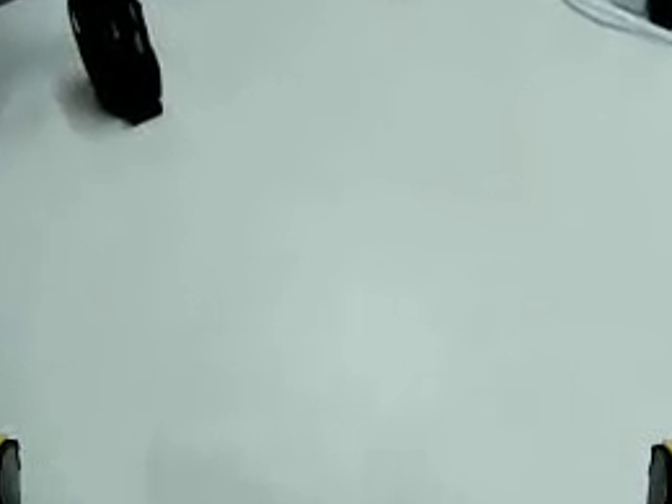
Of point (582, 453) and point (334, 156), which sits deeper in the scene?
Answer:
point (334, 156)
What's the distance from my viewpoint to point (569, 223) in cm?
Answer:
approx. 26.3 centimetres
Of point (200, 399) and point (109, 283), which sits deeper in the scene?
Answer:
point (109, 283)
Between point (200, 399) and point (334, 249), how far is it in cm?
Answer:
approx. 9.5 centimetres
